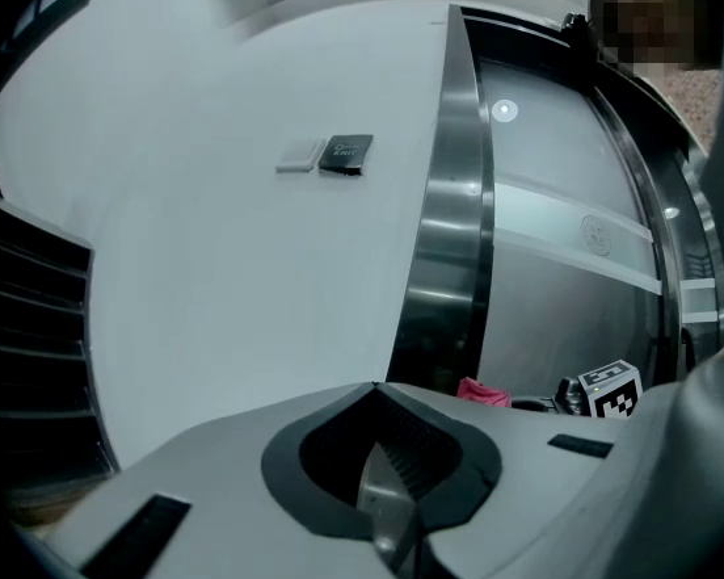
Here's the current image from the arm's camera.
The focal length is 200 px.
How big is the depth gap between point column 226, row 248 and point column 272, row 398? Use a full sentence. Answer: Point column 226, row 248 sits deeper in the scene than point column 272, row 398, by 3.2 inches.
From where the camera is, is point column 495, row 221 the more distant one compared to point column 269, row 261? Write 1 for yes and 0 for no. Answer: 1
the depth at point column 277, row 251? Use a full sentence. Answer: Point column 277, row 251 is at a depth of 12.6 inches.
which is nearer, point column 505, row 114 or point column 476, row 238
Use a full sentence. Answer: For point column 505, row 114 versus point column 476, row 238, closer to the camera is point column 476, row 238.
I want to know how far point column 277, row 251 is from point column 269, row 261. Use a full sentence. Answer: Point column 277, row 251 and point column 269, row 261 sit about 0.9 inches from each other.
